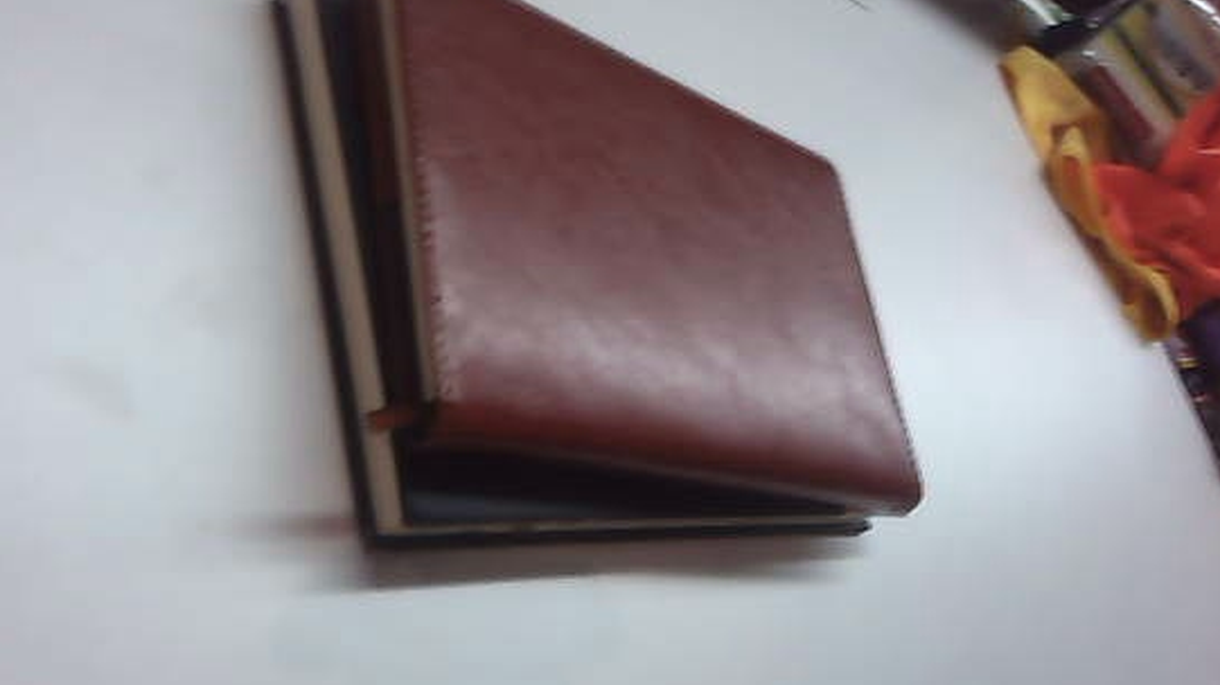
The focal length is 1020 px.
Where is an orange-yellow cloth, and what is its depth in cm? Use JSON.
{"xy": [1065, 127], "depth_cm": 79.4}
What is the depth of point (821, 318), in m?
0.368
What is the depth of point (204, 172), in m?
0.269
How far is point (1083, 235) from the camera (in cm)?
79.1
